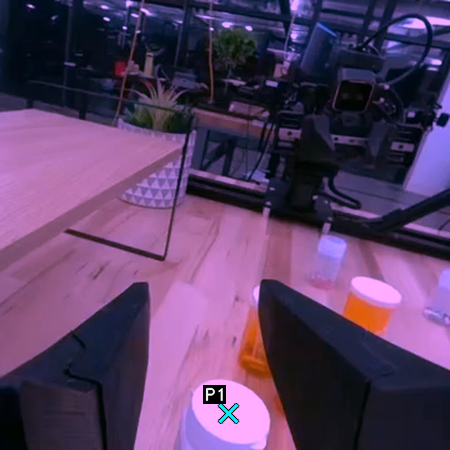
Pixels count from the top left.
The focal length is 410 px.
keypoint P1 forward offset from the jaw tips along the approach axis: 5.4 cm
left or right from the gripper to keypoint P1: right
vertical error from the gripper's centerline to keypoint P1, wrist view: down by 9.2 cm
